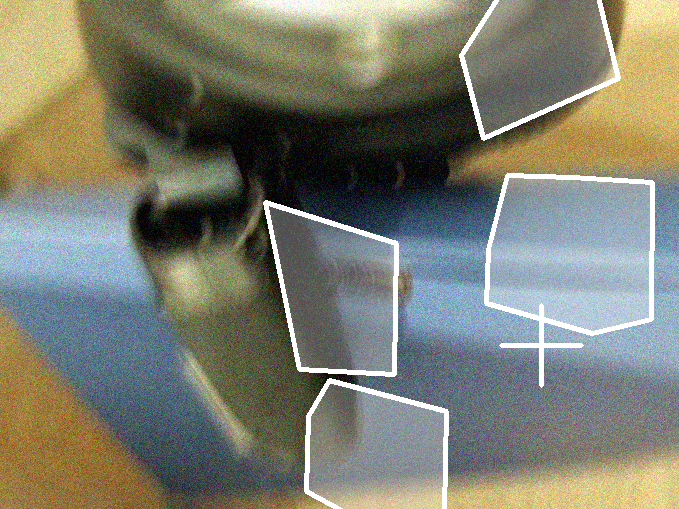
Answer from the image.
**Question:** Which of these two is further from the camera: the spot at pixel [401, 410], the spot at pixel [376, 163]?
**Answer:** spot at pixel [401, 410]

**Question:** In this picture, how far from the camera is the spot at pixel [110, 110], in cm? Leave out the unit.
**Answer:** 6.5

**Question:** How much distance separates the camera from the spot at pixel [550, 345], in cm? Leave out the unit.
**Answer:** 8.2

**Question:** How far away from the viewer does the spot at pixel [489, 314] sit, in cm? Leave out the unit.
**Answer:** 7.9

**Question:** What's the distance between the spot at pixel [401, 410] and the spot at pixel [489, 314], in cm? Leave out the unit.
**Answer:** 5.2

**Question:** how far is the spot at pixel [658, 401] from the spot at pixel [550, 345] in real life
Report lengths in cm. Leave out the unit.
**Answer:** 3.8

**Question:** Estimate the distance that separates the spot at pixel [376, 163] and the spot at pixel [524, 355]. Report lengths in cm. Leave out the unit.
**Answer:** 6.4

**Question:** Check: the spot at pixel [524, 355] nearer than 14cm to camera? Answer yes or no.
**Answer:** yes

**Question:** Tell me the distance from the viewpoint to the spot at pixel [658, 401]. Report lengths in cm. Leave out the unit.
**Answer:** 8.7

